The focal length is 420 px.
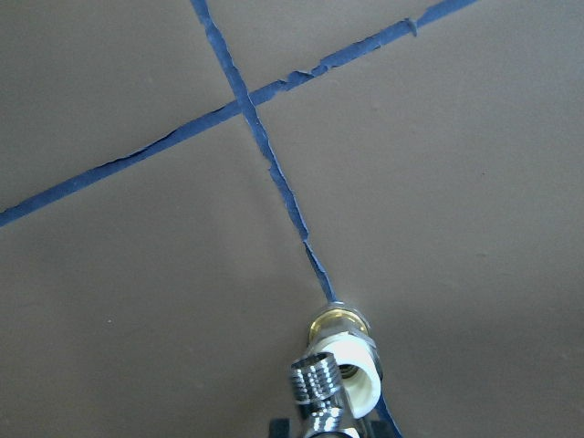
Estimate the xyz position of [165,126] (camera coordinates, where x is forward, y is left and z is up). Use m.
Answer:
(0.299, 0.090, 0.065)

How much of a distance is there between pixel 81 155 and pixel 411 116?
23.6 centimetres

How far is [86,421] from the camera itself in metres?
0.314

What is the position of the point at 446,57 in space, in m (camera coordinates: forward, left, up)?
(0.289, -0.105, 0.110)

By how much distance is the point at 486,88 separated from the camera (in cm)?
28.9

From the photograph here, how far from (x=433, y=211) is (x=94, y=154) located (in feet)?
0.801

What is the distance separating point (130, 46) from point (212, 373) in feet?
0.793

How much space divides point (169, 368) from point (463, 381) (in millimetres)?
212

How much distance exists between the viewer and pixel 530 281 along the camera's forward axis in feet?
0.968

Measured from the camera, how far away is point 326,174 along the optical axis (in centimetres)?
29.6

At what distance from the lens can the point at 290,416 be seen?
0.307 metres

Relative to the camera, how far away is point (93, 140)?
0.302 meters

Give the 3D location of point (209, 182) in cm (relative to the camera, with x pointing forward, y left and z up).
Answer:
(30.0, 6.0, 2.5)

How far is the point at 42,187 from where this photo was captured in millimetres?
305

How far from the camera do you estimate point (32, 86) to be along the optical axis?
0.302 metres

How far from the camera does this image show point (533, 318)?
0.296 metres

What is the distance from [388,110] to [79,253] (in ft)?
0.797

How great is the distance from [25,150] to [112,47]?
0.097 meters

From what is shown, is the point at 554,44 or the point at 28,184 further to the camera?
the point at 28,184

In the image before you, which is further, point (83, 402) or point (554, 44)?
point (83, 402)
